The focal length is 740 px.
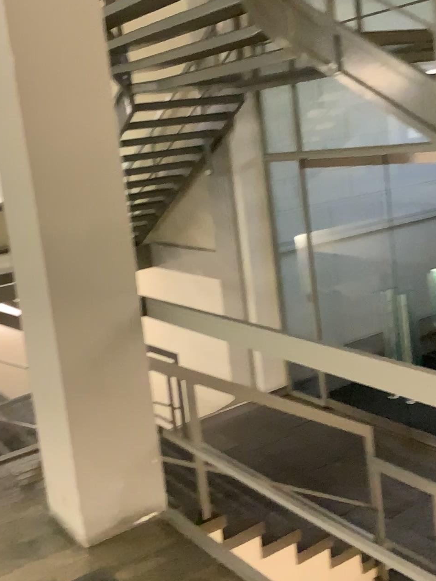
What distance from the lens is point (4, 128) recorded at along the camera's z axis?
2576mm

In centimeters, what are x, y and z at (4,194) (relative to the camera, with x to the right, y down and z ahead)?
(-79, -35, 269)

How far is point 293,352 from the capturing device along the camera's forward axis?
2139 millimetres

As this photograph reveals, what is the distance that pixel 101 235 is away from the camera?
280 cm

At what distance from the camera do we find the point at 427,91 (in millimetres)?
4109

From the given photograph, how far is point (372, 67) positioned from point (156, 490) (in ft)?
9.12

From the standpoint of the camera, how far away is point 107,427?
2931mm

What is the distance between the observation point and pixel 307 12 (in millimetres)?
4765

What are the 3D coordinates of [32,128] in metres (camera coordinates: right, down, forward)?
(-0.67, -0.58, 2.60)

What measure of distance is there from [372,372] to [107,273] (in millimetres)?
1303

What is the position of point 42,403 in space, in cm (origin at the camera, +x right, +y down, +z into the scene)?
(-68, 44, 289)

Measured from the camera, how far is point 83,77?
2690 mm

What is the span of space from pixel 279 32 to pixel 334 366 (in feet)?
11.1

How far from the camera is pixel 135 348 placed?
118 inches

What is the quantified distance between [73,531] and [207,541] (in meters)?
0.53

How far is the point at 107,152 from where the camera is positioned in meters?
2.75
